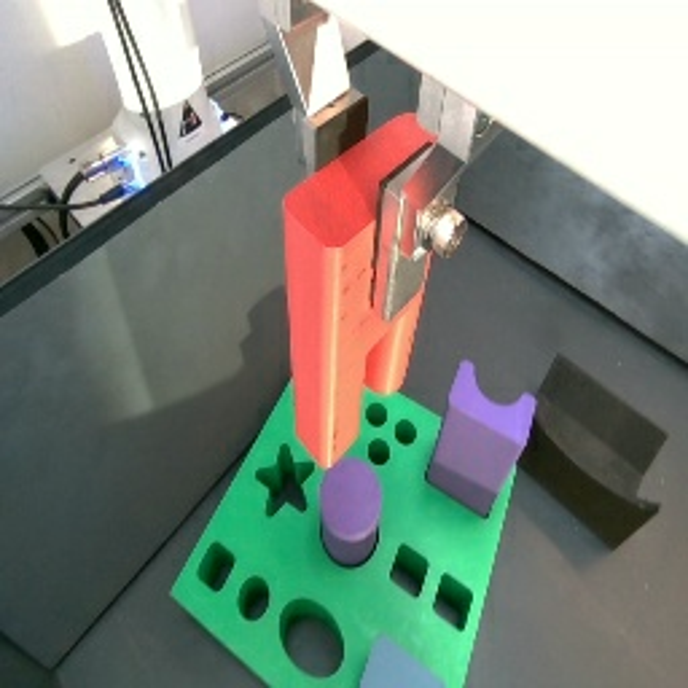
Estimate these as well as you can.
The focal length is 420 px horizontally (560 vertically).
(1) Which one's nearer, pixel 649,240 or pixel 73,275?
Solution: The nearer one is pixel 73,275.
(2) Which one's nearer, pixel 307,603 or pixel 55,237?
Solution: The nearer one is pixel 307,603.
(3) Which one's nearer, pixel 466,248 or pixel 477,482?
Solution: The nearer one is pixel 477,482.
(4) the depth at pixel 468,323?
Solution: Depth: 548 millimetres.
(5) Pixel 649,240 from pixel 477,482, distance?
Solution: About 373 millimetres, straight-line.
